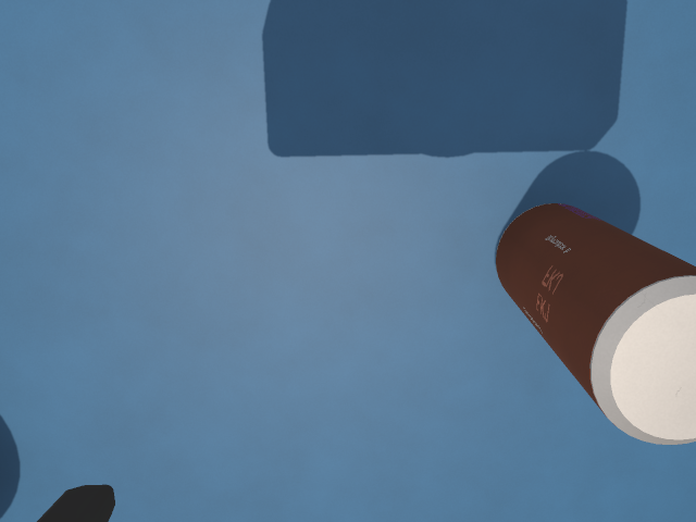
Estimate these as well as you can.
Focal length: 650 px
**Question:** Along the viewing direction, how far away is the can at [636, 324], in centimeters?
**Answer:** 17.9cm

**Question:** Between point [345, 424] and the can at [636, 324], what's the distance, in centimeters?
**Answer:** 18.8cm

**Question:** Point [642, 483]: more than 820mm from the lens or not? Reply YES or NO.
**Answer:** NO

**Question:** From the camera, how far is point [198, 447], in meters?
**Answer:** 0.338m

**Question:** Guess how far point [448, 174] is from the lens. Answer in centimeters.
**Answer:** 30.2cm

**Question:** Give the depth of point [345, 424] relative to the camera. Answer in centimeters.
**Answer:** 33.5cm

